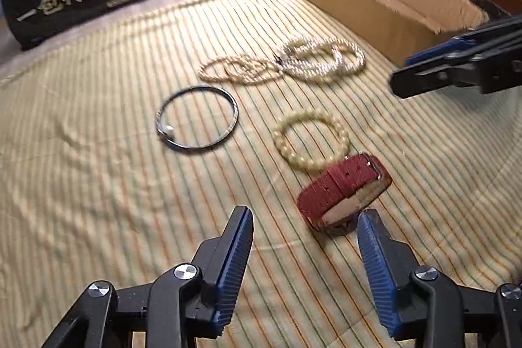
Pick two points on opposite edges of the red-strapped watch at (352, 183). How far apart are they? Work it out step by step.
Actual size ≈ 5.4 cm
Edge pixels: (306, 222), (379, 161)
Size in pixels = √((379 - 306)² + (222 - 161)²) = 95 px
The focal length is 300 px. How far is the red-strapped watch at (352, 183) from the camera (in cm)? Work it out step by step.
Depth = focal length · actual size / size in pixels = 300 · 5.4 / 95 = 17.1 cm
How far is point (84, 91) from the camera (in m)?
0.236
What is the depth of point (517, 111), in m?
0.302
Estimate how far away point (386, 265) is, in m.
0.082
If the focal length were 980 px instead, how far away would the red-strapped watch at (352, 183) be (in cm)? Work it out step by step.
Depth = focal length · actual size / size in pixels = 980 · 5.4 / 95 = 55.7 cm
